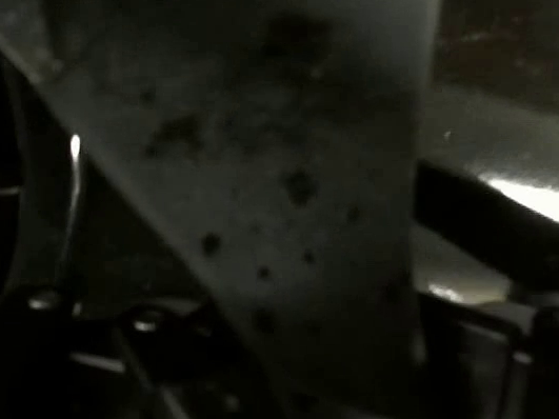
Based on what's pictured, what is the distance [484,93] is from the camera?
0.21 meters

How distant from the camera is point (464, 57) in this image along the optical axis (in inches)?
7.85

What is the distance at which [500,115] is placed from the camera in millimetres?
215

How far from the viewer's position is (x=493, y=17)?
0.20 m

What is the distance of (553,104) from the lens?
220 millimetres

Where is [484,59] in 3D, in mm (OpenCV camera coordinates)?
(50, -37, 202)

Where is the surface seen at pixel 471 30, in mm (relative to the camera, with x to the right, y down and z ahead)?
(45, -44, 196)

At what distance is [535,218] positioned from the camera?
0.24m

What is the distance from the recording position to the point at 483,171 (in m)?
0.22

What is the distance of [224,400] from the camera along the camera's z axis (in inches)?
3.77

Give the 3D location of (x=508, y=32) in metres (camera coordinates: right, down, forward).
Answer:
(0.055, -0.044, 0.201)

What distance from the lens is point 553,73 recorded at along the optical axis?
8.43 inches
